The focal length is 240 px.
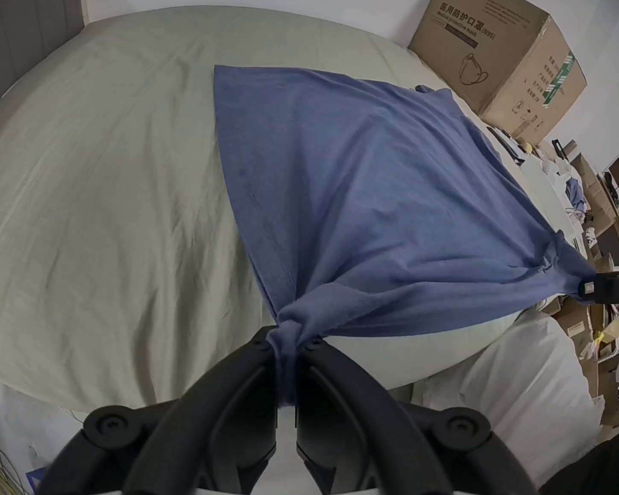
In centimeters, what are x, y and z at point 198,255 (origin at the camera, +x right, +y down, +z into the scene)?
(-9.3, 0.8, 19.1)

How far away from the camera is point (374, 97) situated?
0.37 m

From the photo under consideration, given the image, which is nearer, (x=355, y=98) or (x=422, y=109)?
(x=355, y=98)

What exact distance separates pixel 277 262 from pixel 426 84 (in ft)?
2.42

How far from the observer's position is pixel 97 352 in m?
0.13

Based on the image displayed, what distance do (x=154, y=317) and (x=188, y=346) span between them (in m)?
0.04

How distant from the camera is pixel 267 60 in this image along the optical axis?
376 mm

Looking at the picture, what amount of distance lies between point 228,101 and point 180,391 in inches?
13.57

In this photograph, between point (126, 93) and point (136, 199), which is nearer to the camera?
point (136, 199)

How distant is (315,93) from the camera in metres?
0.33

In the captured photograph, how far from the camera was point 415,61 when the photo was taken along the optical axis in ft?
2.35

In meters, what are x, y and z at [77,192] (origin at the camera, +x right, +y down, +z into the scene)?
(-0.243, -0.052, 0.171)

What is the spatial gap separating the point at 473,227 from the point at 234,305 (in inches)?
11.91

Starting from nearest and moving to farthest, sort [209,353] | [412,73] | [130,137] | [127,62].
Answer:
[209,353]
[130,137]
[127,62]
[412,73]

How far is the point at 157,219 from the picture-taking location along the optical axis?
0.628ft

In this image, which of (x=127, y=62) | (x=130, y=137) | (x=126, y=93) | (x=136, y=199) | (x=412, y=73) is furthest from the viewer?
(x=412, y=73)

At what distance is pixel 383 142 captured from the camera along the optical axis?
1.011 ft

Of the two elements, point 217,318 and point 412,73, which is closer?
point 217,318

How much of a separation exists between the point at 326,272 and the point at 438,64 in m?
1.08

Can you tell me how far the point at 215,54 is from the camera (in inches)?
13.73

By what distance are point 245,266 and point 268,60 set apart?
1.370 ft

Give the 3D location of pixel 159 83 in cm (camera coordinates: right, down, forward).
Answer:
(-23.4, -25.6, 27.2)

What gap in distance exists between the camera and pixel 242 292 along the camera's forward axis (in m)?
0.19
